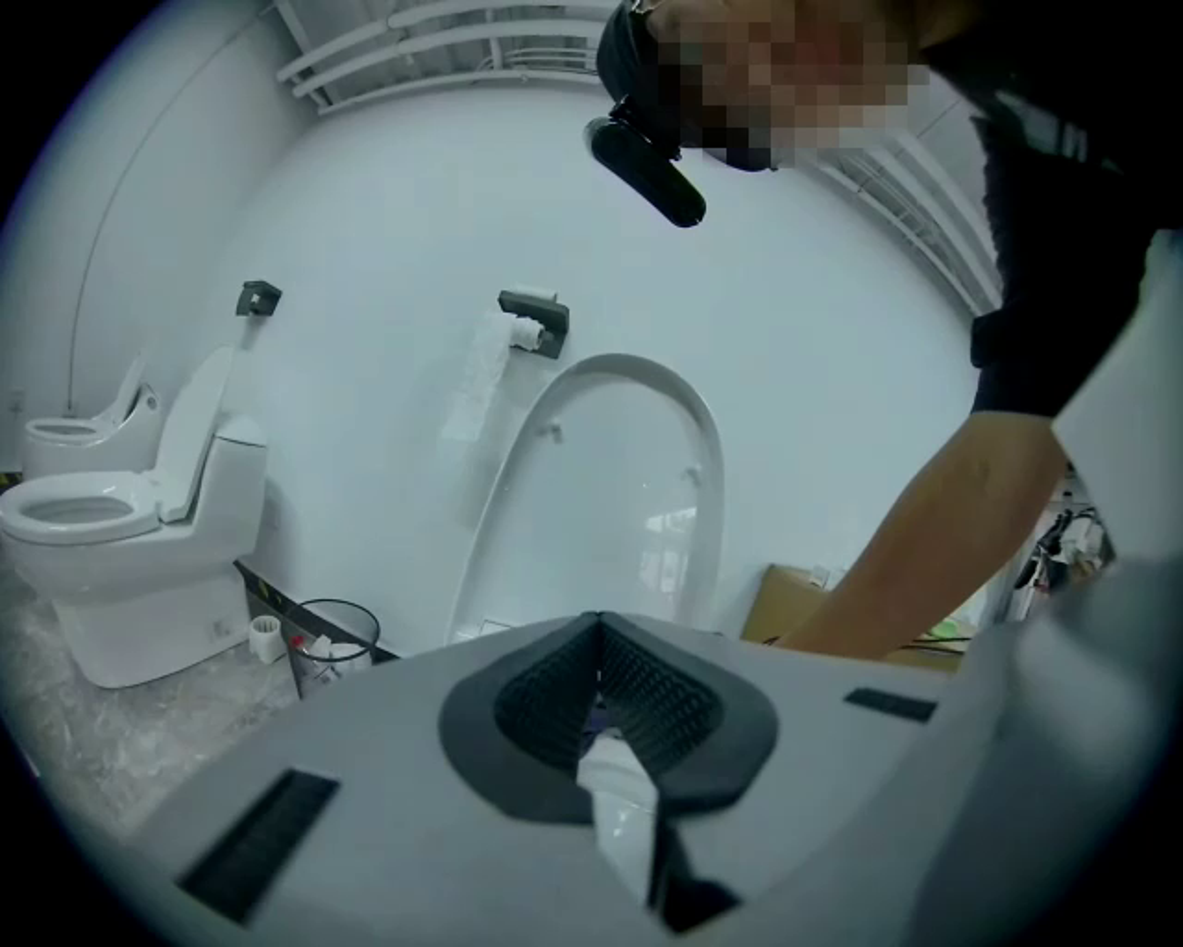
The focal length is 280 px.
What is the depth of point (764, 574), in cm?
69.5
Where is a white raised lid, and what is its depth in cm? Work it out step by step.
Pixel: (621, 472)
Edge pixels: (488, 497), (723, 497)
Span in pixels = 723 - 488 = 235 px
Actual span ≈ 38.2 cm
Distance from the camera = focal length × actual span / span in pixels = 280 × 38.2 / 235 = 45.5 cm
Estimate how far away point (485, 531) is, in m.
0.397
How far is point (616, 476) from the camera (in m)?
0.456
